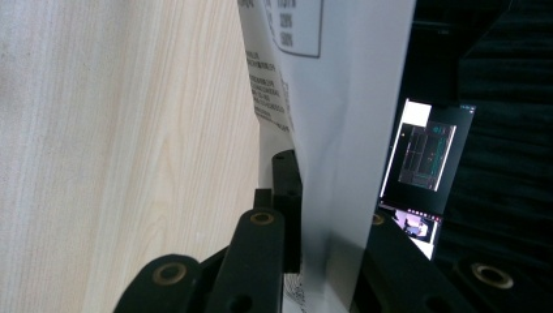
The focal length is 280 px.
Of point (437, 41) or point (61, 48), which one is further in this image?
point (437, 41)

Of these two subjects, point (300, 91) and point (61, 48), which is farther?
point (61, 48)

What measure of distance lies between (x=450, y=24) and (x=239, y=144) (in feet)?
5.314

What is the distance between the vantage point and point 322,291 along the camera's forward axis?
0.255 ft

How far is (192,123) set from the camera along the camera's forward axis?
276 millimetres

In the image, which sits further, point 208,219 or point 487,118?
point 487,118

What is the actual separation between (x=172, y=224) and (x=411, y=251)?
0.267m

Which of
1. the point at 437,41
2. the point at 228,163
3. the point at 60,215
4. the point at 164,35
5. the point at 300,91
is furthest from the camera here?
the point at 437,41

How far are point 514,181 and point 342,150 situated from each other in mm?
2266

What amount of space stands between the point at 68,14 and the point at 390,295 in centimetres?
19.8

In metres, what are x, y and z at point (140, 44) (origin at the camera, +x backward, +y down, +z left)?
(-0.200, -0.079, 0.097)

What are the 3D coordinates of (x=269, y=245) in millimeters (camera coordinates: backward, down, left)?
(-64, 20, 2)

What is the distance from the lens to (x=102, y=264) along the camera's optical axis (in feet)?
0.713

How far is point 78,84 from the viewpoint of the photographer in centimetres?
16.8

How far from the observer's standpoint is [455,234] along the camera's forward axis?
6.207 feet

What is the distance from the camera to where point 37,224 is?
0.166m

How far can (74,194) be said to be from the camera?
183mm

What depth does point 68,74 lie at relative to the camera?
162mm

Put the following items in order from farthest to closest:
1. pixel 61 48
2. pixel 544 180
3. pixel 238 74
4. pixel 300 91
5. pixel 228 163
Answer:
pixel 544 180, pixel 228 163, pixel 238 74, pixel 61 48, pixel 300 91

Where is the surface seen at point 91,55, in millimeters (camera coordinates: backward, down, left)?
(-171, -61, 112)

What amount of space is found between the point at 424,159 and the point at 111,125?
5.445 feet

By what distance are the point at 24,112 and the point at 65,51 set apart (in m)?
0.040

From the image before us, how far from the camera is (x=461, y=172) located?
6.010ft
